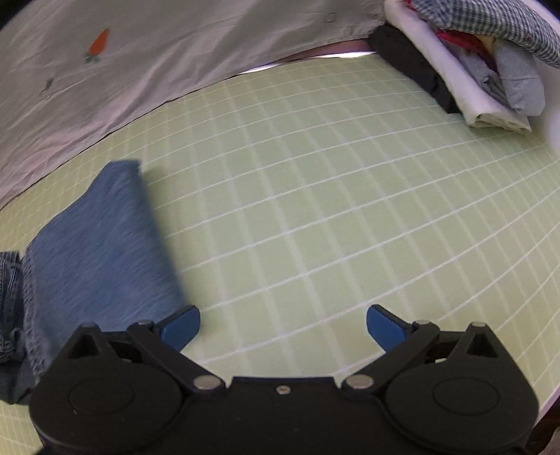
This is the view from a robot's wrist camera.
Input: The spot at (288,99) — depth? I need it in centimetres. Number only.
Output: 29.7
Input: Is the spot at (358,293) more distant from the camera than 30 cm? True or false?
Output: false
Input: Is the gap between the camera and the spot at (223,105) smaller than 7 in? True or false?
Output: false
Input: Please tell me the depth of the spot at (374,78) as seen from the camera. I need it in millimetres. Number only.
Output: 315
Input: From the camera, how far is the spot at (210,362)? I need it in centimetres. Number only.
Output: 17.1
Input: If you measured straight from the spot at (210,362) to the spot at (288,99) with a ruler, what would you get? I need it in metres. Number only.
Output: 0.303
